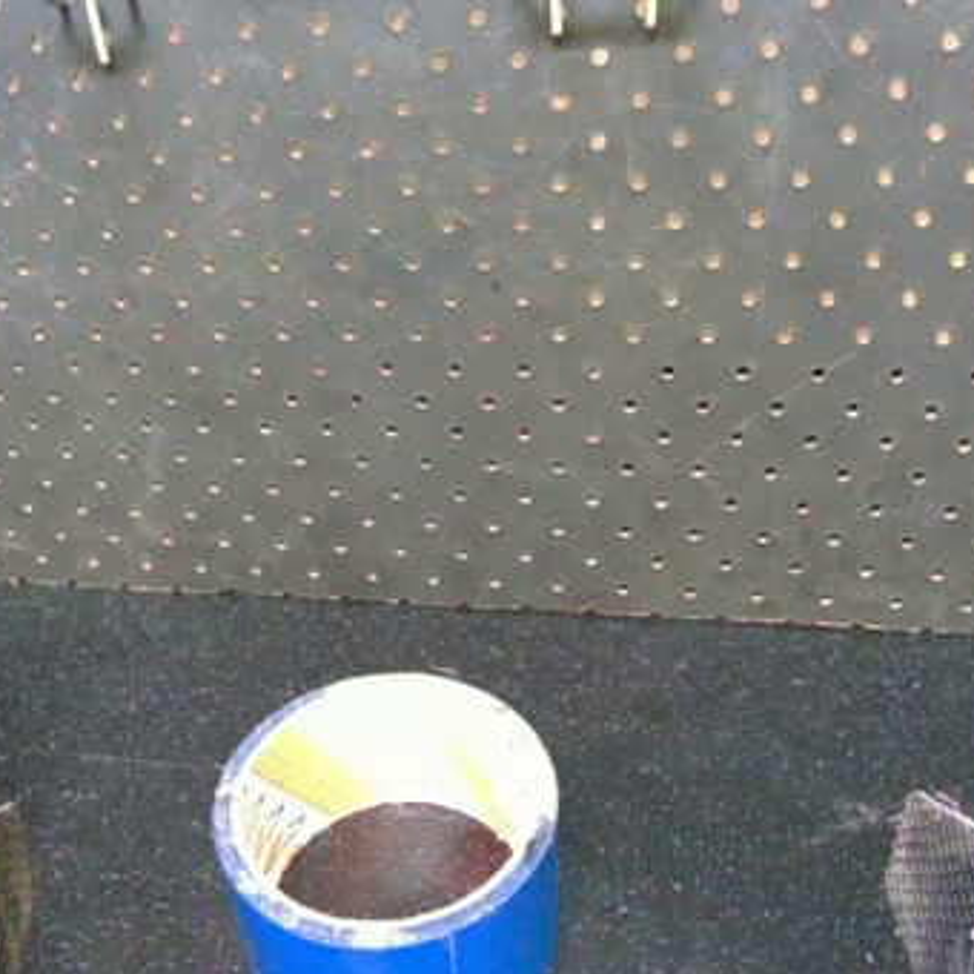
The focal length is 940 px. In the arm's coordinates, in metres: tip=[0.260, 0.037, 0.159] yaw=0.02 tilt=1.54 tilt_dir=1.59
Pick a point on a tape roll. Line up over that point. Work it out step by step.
Tape roll: at (391, 843)
Going straight down, the gripper lands: below the image
Error right in the image: about -0.033 m
Error up in the image: about 0.131 m
Image right, in the arm's axes = (cos(yaw), sin(yaw)) = (cos(0.02), sin(0.02)) = (1.000, 0.020)
Image up, in the arm's axes = (-sin(yaw), cos(yaw)) = (-0.020, 1.000)
Move = error right * image right + error up * image up = -0.033 * (1.000, 0.020) + 0.131 * (-0.020, 1.000) = (-0.036, 0.130) m
New position = tip + move = (0.260, 0.037) + (-0.036, 0.130) = (0.224, 0.167) m
Length of the move = sqrt((-0.036)^2 + 0.130^2) = 0.135 m
Lined up to begin with (within 0.02 m)? 0.135 >= 0.02, so no
